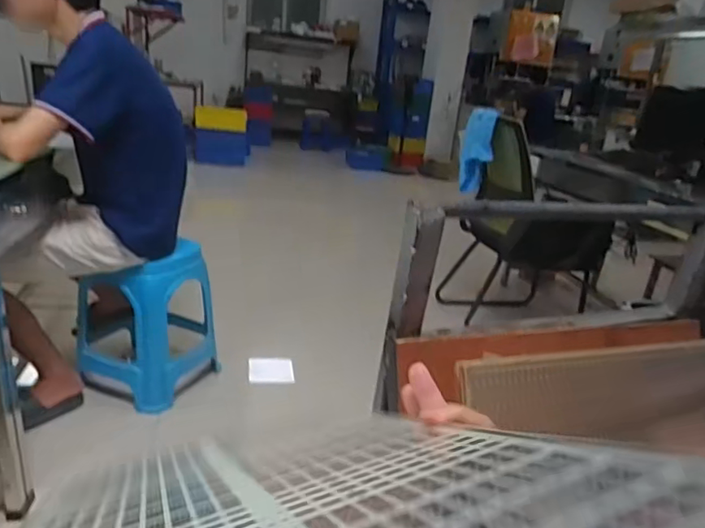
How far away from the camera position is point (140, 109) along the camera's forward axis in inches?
54.88

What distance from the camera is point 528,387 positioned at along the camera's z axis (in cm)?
122.0

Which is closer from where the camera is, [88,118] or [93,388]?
[88,118]

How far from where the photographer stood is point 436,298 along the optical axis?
8.993 feet

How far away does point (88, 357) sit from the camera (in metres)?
1.688

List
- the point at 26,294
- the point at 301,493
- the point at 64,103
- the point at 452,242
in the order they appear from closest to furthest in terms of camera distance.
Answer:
the point at 301,493
the point at 64,103
the point at 26,294
the point at 452,242

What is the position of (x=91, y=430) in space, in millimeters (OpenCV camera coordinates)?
(-783, 504, 1669)

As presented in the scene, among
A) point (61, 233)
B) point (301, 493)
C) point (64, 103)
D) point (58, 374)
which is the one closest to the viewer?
point (301, 493)

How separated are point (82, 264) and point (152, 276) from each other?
0.199 m

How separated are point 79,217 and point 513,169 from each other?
4.782ft

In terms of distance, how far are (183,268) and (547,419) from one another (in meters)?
1.105

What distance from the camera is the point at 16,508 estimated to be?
119.7cm

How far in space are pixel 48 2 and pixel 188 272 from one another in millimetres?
760

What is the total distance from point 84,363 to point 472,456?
5.551 ft

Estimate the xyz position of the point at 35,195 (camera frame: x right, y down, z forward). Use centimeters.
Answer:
(-70.8, -15.0, 127.9)

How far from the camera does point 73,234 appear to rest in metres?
1.453

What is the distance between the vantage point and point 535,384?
1.202m

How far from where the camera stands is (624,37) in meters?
2.343

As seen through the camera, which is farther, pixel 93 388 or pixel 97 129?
pixel 93 388

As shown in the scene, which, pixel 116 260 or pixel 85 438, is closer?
pixel 116 260

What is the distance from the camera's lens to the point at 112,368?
66.40 inches

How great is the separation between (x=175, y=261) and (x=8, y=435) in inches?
25.98

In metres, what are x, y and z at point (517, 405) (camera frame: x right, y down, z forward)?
(0.379, 0.328, 1.255)
